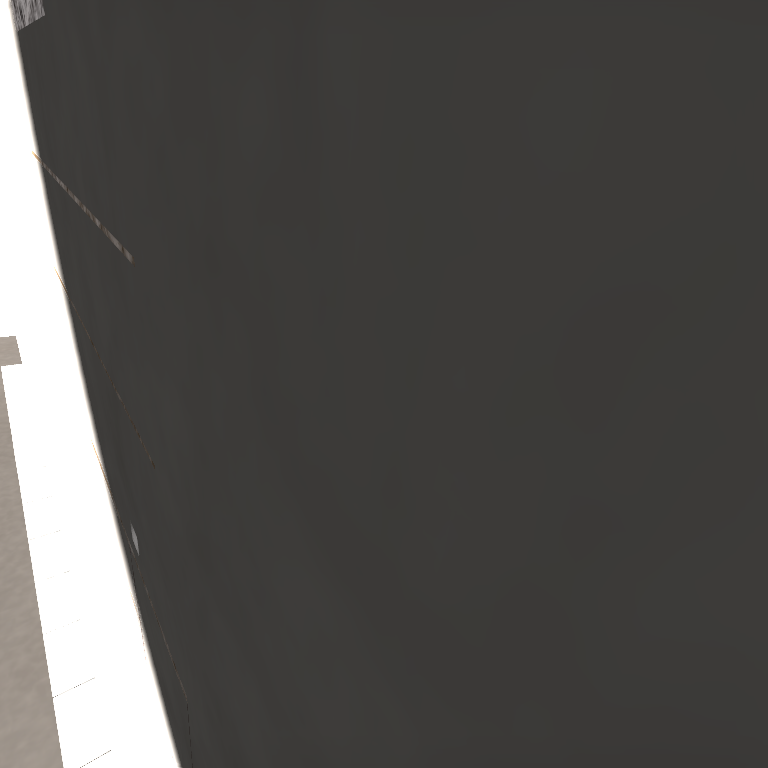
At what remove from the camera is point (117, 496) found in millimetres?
1500

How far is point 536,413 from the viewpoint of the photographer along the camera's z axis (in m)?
0.193

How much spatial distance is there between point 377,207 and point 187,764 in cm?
168.1

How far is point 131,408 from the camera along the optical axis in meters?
0.981

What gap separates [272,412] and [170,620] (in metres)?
0.946

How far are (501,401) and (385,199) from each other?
12.0cm

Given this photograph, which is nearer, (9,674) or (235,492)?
(235,492)

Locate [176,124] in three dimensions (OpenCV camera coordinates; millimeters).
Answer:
(-204, -255, 464)

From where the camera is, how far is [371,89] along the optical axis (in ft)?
0.773

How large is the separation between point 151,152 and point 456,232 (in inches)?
19.46

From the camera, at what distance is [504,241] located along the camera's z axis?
0.190 meters

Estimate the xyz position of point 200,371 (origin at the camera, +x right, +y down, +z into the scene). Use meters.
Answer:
(-0.214, -0.015, 0.551)

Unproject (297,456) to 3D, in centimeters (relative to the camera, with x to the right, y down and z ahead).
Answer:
(-7.0, 5.9, 38.3)

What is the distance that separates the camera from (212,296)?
0.472 metres

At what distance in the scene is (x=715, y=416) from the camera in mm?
143

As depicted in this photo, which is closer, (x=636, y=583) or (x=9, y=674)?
(x=636, y=583)

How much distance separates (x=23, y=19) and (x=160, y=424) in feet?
3.991

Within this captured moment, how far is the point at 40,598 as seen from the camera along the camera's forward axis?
214.7 cm

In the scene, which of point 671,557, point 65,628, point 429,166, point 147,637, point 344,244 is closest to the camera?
point 671,557

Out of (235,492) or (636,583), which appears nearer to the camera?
(636,583)

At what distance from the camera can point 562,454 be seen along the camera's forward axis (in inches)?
7.37

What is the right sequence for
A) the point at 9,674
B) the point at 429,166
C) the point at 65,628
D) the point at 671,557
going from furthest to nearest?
the point at 65,628 > the point at 9,674 > the point at 429,166 > the point at 671,557

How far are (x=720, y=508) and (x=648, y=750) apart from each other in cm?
10.8
